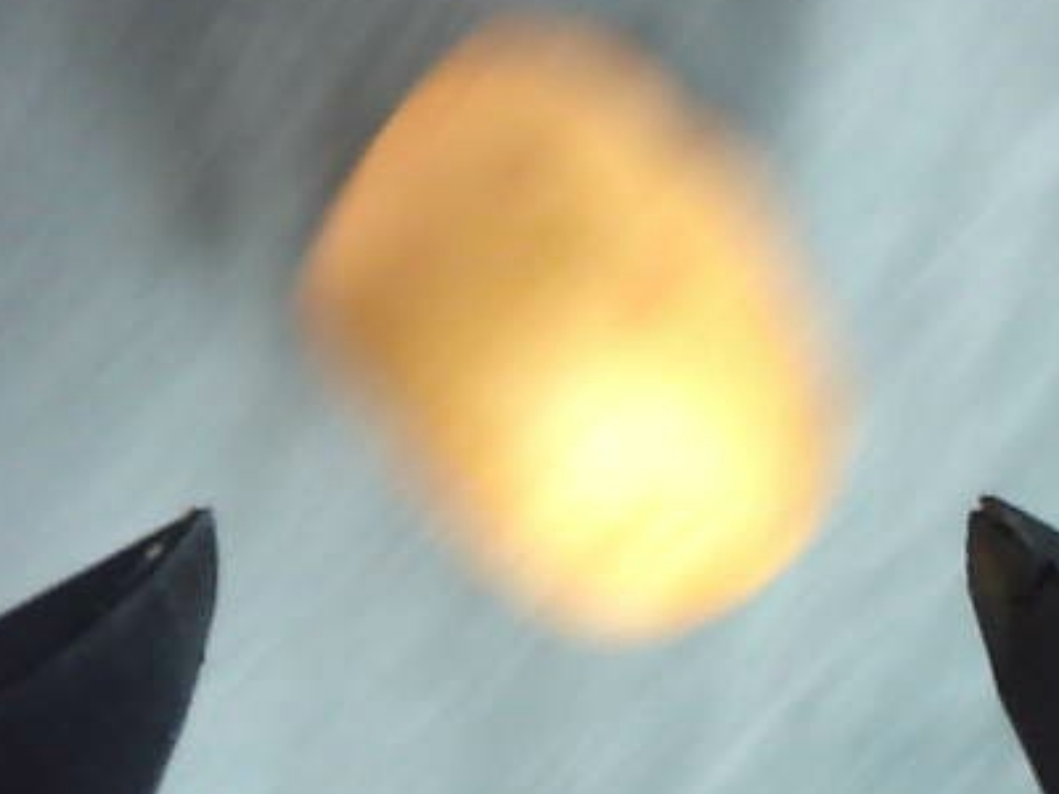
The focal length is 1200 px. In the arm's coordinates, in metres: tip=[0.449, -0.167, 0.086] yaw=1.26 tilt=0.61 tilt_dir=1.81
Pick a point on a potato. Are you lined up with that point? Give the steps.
Potato: pixel (552, 279)
Spot straight below the gripper: (489, 497)
Gap right in the image ≈ 0.005 m
Gap up in the image ≈ 0.029 m
Image right, in the arm's axes = (cos(yaw), sin(yaw)) = (cos(1.26), sin(1.26)) = (0.306, 0.952)
Image up, in the arm's axes = (-sin(yaw), cos(yaw)) = (-0.952, 0.306)
Move = gap right × image right + gap up × image up = 0.005 × (0.306, 0.952) + 0.029 × (-0.952, 0.306) = (-0.026, 0.014) m
Goal = tip + move = (0.449, -0.167) + (-0.026, 0.014) = (0.423, -0.153) m
Length of the move = √((-0.026)² + 0.014²) = 0.030 m
Lined up (within 0.02 m)? 0.030 ≥ 0.02, so no
